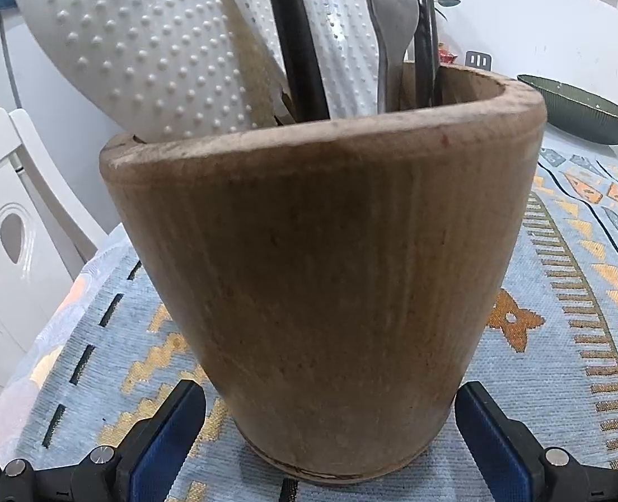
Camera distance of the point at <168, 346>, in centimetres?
26.5 centimetres
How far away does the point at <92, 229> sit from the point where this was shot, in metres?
0.831 metres
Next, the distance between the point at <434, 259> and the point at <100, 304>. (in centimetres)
34.5 centimetres
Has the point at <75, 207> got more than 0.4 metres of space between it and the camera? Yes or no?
yes
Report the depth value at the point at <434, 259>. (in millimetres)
69 millimetres
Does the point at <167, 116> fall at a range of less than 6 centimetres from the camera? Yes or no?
no
